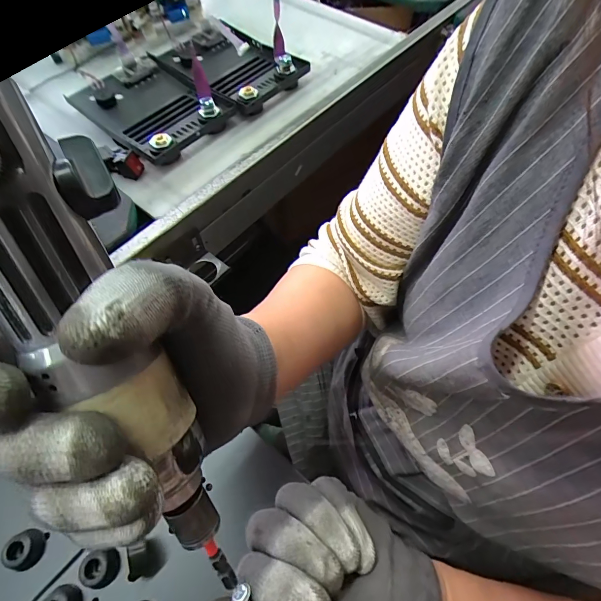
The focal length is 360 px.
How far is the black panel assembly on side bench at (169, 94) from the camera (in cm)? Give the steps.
Opposite edges: (65, 97), (308, 63)
Physical span ≈ 37.7 cm
Span in pixels = √((308 − 65)² + (97 − 63)²) = 245 px
Distance = focal length × physical span / span in pixels = 360 × 37.7 / 245 = 55.4 cm
